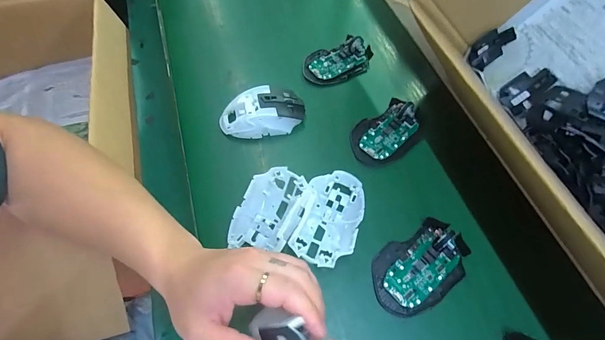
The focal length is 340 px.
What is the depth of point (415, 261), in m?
0.349
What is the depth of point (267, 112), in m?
0.447
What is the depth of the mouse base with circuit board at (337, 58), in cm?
52.8
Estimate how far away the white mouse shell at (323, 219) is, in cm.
38.4
